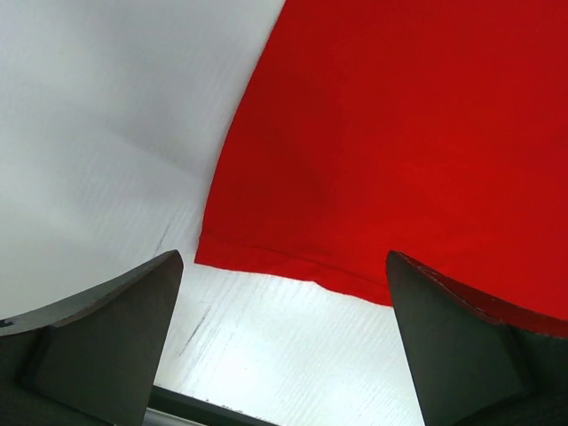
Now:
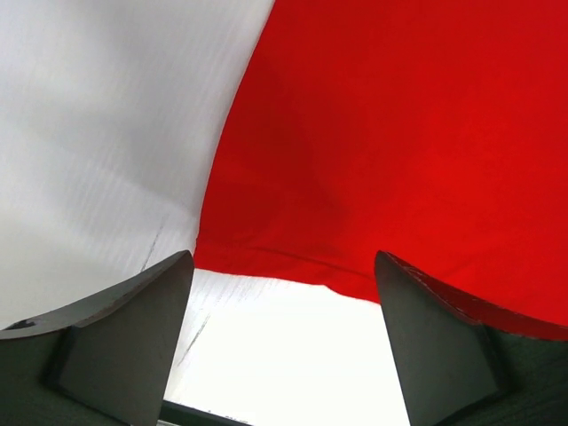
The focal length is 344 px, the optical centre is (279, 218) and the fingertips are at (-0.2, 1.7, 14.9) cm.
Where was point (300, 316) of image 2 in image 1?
[292, 310]
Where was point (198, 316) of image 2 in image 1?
[199, 308]
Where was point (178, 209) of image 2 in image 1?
[184, 208]
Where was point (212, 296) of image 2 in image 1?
[212, 291]
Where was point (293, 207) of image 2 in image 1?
[285, 208]
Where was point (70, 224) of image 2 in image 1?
[84, 221]
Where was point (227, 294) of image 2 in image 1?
[226, 288]
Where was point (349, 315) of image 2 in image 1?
[338, 310]
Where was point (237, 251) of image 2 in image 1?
[235, 248]
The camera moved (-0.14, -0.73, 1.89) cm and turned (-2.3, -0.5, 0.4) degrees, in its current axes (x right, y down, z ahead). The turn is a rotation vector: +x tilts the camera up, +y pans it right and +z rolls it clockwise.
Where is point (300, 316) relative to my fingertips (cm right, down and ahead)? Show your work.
Same point in image 1: (292, 310)
Lens distortion: small
Corrected for the turn = (292, 310) rotated by (2.3, 0.5, -0.4) degrees = (295, 295)
Shift in y = 295 - 316 = -21 px
Pixels from centre = 295 - 218 = 77 px
Depth = (focal length × move down - pixels from centre × move ahead) / shift = (344 × (-0.73) - 77 × 1.89) / (-21) = (-251.12 - 145.53) / (-21) = -396.65 / (-21) = 18.9 cm
Right of the camera = (x - centre x) × depth / focal length = (300 - 279) × 18.9 / 344 = 1.2 cm
Down from the camera = (y - centre y) × depth / focal length = (316 - 218) × 18.9 / 344 = 5.4 cm
Offset = (right, down, depth) - fingertips = (1.2, 5.4, 18.9) - (-0.2, 1.7, 14.9) = (1.4, 3.7, 4.0) cm
Would closing now pinch that exact spot? no
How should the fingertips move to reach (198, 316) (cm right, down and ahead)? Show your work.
Same point in image 1: (199, 308)
Lens distortion: small
Corrected for the turn = (199, 308) rotated by (2.3, 0.5, -0.4) degrees = (203, 294)
Shift in y = 294 - 316 = -22 px
Pixels from centre = 294 - 218 = 76 px
Depth = (focal length × move down - pixels from centre × move ahead) / shift = (344 × (-0.73) - 76 × 1.89) / (-22) = (-251.12 - 143.64) / (-22) = -394.76 / (-22) = 17.9 cm
Right of the camera = (x - centre x) × depth / focal length = (198 - 279) × 17.9 / 344 = -4.2 cm
Down from the camera = (y - centre y) × depth / focal length = (316 - 218) × 17.9 / 344 = 5.1 cm
Offset = (right, down, depth) - fingertips = (-4.2, 5.1, 17.9) - (-0.2, 1.7, 14.9) = (-4.0, 3.4, 3.0) cm
Would closing now pinch that exact spot? no
